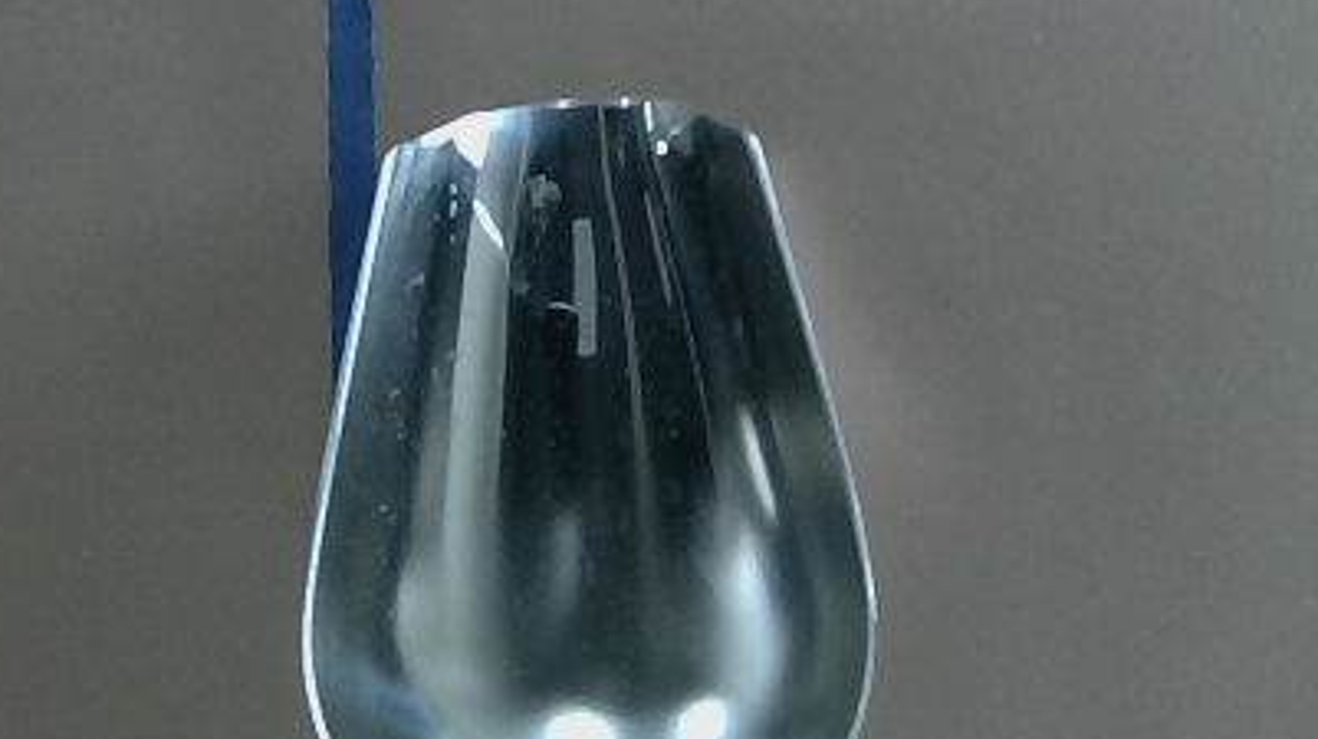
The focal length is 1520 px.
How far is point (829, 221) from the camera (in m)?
0.30
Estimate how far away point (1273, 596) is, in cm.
28.8
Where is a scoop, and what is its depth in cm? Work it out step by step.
Location: (593, 592)
Edges: (307, 601), (872, 601)
Apparent span = 872 - 307 = 565 px
Actual span ≈ 10.7 cm
Distance from the camera = focal length × actual span / apparent span = 1520 × 10.7 / 565 = 28.8 cm
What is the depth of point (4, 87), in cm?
31.3
